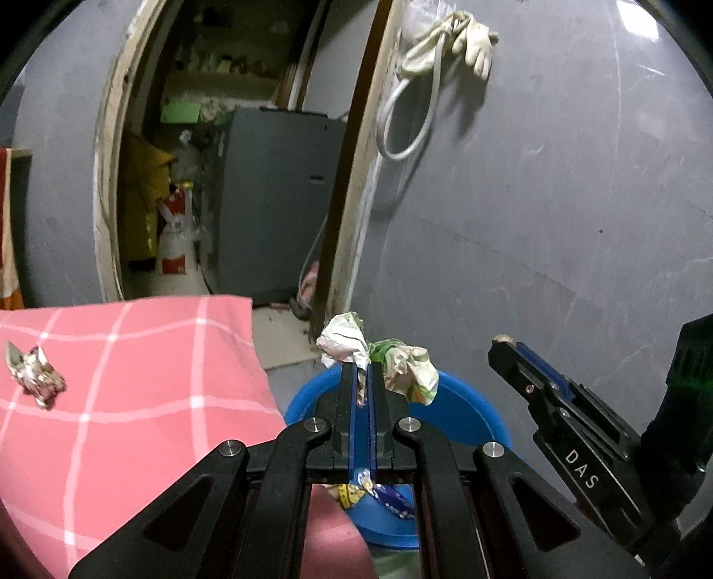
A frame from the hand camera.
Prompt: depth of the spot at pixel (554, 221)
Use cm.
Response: 44cm

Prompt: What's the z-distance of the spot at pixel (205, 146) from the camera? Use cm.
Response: 109cm

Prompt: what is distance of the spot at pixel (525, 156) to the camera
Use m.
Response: 0.47m

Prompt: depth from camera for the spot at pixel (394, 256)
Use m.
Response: 0.86m

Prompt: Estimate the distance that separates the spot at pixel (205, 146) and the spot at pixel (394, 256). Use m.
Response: 1.14m

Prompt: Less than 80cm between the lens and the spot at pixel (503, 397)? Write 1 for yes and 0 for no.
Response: 1

